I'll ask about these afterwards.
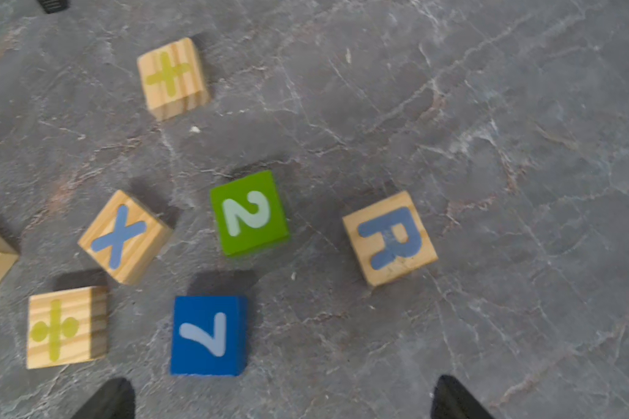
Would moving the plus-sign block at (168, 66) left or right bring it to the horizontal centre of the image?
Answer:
right
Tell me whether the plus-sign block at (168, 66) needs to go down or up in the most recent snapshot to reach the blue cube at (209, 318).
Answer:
down
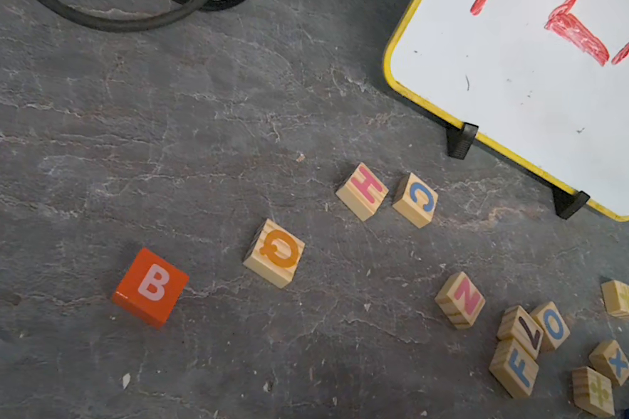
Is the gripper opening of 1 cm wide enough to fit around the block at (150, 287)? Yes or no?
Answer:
no
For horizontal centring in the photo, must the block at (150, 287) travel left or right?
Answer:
right
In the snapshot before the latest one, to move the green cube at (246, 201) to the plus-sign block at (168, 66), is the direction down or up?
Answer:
up
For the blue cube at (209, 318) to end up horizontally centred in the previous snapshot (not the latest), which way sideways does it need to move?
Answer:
right
